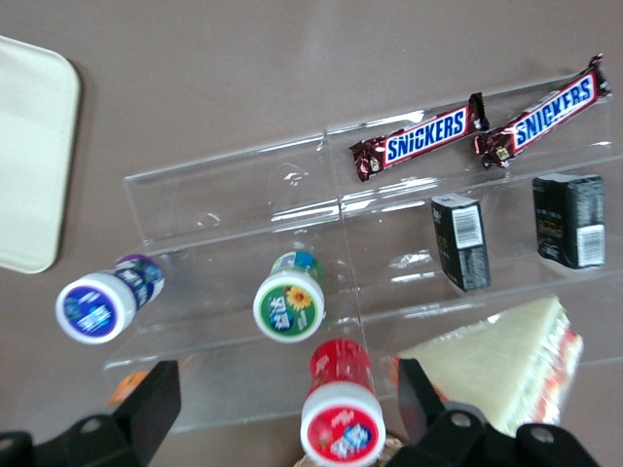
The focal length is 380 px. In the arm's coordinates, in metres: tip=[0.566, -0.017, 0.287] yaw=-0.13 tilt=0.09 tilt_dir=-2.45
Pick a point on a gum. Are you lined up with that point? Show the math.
Gum: at (289, 303)
Going straight down, the gripper lands at: (323, 231)
Offset right in the picture ≈ -0.019 m
Offset up in the picture ≈ -0.024 m
Picture right, in the arm's axes = (cos(yaw), sin(yaw)) = (cos(-0.13), sin(-0.13)) = (0.992, -0.130)
Picture up, in the arm's axes = (-sin(yaw), cos(yaw)) = (0.130, 0.992)
Move = offset right · picture right + offset up · picture up = -0.019 · (0.992, -0.130) + (-0.024) · (0.130, 0.992) = (-0.022, -0.021) m
Goal = tip + move = (0.566, -0.017) + (-0.022, -0.021) = (0.544, -0.038) m
Length of the move = √((-0.022)² + (-0.021)²) = 0.030 m
Lined up (within 0.02 m)? 0.030 ≥ 0.02, so no
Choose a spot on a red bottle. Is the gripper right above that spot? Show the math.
Red bottle: at (340, 413)
Going straight down, the gripper lands at: (323, 231)
Offset right in the picture ≈ 0.019 m
Offset up in the picture ≈ -0.073 m
Picture right, in the arm's axes = (cos(yaw), sin(yaw)) = (cos(-0.13), sin(-0.13)) = (0.992, -0.130)
Picture up, in the arm's axes = (-sin(yaw), cos(yaw)) = (0.130, 0.992)
Move = offset right · picture right + offset up · picture up = 0.019 · (0.992, -0.130) + (-0.073) · (0.130, 0.992) = (0.009, -0.075) m
Goal = tip + move = (0.566, -0.017) + (0.009, -0.075) = (0.575, -0.092) m
Length of the move = √(0.009² + (-0.075)²) = 0.076 m
Lined up (within 0.02 m)? 0.076 ≥ 0.02, so no
